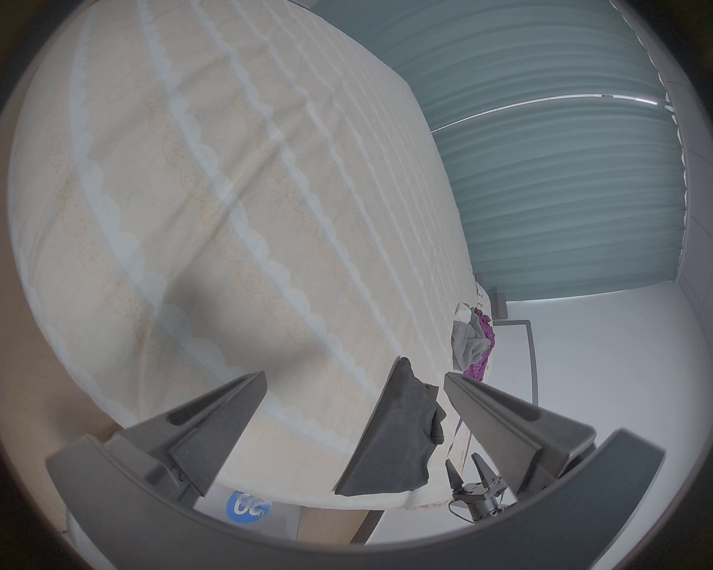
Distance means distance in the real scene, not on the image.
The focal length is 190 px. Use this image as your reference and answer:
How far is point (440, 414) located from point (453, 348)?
239mm

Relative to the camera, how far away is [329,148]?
0.664 feet

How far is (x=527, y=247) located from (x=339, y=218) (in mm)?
1823

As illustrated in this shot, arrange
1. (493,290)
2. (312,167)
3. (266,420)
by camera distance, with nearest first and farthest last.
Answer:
(266,420) < (312,167) < (493,290)

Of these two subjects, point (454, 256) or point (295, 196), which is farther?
point (454, 256)

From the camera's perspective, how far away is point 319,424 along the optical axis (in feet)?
0.519

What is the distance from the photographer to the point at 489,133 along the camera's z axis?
3.104 feet

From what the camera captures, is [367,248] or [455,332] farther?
[455,332]

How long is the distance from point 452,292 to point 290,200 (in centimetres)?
61.4

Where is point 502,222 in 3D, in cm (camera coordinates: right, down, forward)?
(118.2, -50.3, 128.5)

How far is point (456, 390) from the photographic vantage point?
77 millimetres

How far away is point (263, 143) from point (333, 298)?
15.9 centimetres

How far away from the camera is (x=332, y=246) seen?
0.197 metres

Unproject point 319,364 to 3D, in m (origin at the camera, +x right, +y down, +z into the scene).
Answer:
(-0.033, 0.073, 0.168)

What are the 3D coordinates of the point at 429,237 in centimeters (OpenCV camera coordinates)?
(19.0, -12.4, 47.4)

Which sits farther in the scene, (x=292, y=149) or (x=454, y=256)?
(x=454, y=256)

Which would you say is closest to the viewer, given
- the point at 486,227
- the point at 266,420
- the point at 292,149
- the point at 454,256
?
the point at 266,420

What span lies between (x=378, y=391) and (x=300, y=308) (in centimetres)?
16.2

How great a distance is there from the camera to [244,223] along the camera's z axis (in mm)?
125

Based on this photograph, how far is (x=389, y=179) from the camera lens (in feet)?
1.057

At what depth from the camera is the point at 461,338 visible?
0.566 meters

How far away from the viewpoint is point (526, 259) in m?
1.338

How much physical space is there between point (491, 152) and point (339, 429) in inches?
66.81
